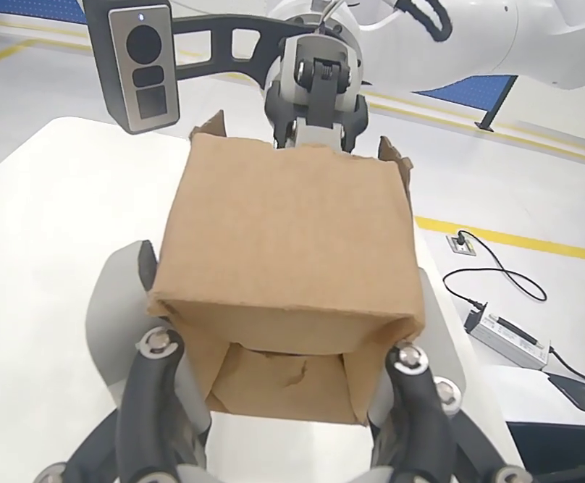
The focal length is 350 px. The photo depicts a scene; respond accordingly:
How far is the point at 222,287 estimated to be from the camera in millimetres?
92

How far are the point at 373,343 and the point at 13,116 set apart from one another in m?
2.23

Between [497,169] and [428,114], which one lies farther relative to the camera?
[428,114]

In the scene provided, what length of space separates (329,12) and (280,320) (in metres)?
0.20

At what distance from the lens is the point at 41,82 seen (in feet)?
6.75

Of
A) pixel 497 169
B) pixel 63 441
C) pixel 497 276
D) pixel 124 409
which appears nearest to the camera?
pixel 124 409

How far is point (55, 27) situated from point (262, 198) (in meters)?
3.51

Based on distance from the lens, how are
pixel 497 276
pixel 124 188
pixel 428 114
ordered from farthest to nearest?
pixel 428 114 > pixel 497 276 > pixel 124 188

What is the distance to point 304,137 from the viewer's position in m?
0.15

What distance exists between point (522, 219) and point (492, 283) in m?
0.75

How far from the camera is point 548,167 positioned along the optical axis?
273.5 cm

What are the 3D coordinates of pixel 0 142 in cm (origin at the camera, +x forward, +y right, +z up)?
(150.8, -130.8, 44.9)

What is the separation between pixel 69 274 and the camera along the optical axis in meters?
0.33

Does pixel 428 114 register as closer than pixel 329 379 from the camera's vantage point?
No

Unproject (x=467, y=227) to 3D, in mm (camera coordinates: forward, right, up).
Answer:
(1836, 923, 73)

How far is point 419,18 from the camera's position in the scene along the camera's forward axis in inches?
7.80

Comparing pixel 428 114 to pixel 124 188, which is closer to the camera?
pixel 124 188

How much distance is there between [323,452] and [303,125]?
24.1cm

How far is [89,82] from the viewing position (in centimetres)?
217.8

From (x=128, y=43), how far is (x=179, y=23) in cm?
3.8

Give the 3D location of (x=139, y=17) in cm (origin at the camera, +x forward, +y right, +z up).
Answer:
(16.2, -7.0, 10.3)

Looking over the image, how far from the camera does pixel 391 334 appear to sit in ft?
0.32

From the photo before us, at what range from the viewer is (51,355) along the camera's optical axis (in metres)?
0.26
